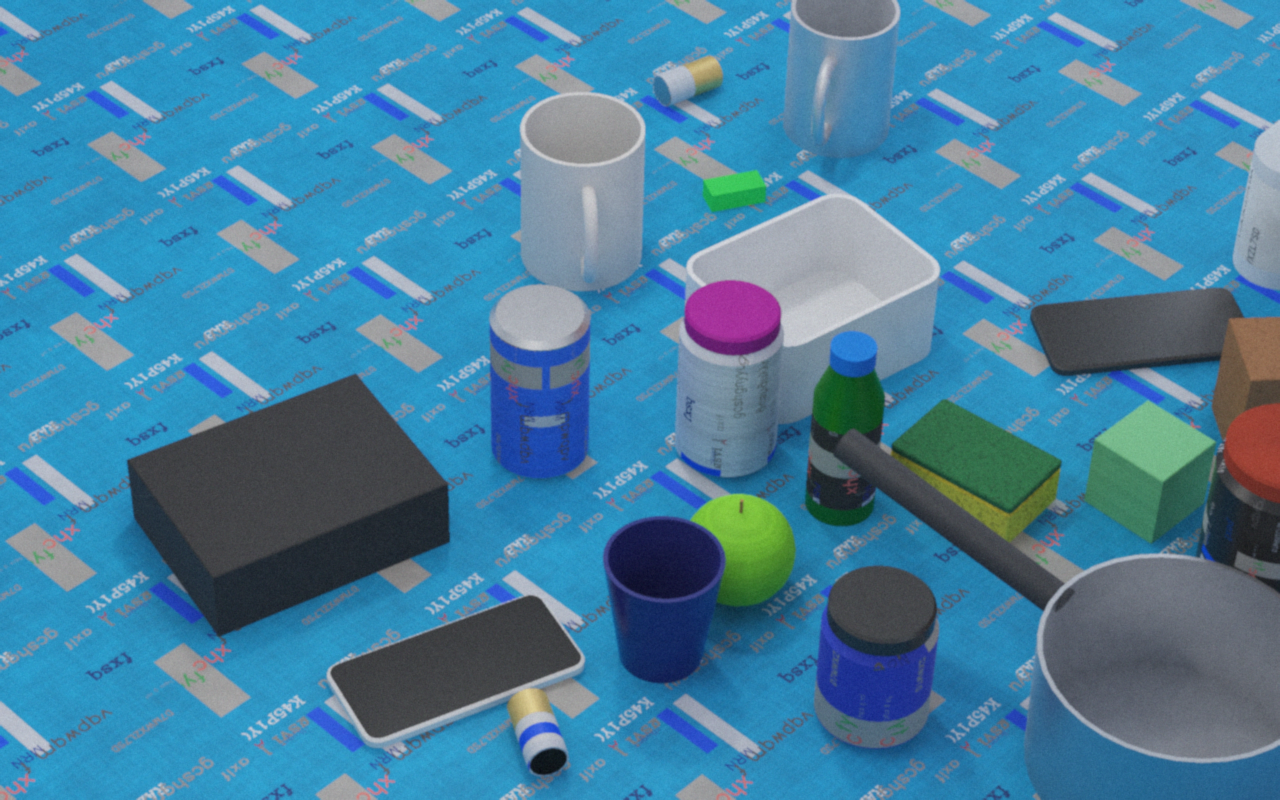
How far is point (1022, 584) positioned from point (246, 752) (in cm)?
48.4

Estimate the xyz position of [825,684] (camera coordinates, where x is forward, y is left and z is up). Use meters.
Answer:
(1.799, -0.113, -0.173)

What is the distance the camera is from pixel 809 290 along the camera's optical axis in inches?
84.38

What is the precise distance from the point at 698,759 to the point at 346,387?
36.6cm

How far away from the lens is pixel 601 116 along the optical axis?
2.141 m

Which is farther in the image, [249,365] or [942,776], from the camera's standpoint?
[249,365]

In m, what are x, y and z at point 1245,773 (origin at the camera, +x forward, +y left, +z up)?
(1.702, -0.349, -0.215)

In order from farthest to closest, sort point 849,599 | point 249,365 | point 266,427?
point 249,365 → point 266,427 → point 849,599

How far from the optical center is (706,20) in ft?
7.887

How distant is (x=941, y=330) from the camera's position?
211.8 cm

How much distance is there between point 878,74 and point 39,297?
643 millimetres

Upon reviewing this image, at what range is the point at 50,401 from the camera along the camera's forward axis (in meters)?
2.039

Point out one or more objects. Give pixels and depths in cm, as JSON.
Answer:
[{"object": "block", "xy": [734, 191], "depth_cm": 220.9}, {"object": "bottle", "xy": [832, 418], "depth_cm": 190.4}]

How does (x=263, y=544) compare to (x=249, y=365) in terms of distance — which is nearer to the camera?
(x=263, y=544)

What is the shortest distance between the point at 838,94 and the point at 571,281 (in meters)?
0.263

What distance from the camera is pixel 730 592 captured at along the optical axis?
1.872 m

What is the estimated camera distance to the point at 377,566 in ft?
6.291

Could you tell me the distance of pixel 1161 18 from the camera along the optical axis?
2421 millimetres
